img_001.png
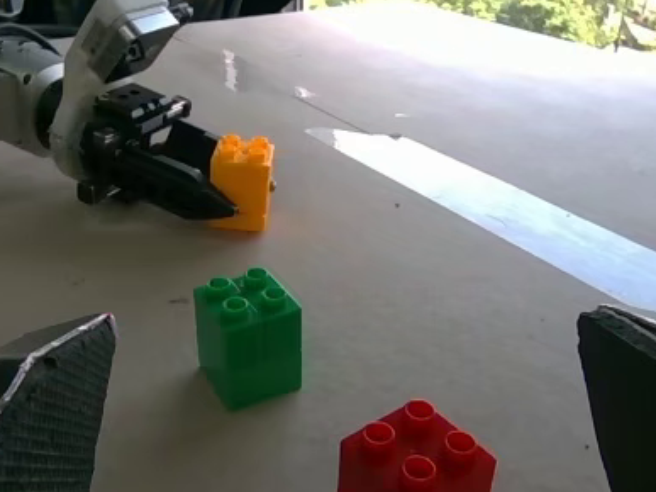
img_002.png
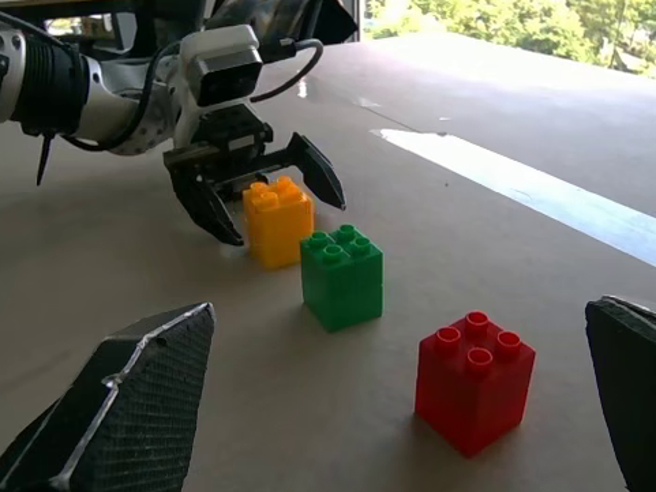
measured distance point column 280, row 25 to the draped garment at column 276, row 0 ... 7.9 centimeters
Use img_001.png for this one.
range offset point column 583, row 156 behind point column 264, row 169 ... 12.3 centimeters
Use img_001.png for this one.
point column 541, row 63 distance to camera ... 69.7 centimeters
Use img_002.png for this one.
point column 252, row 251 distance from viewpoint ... 33.2 centimeters
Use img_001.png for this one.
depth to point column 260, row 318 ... 24.4 centimeters
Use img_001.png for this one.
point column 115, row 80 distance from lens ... 36.8 centimeters
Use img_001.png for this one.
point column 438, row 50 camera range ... 74.3 centimeters
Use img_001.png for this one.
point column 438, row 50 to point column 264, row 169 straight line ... 45.3 centimeters
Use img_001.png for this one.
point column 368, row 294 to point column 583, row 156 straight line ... 23.8 centimeters
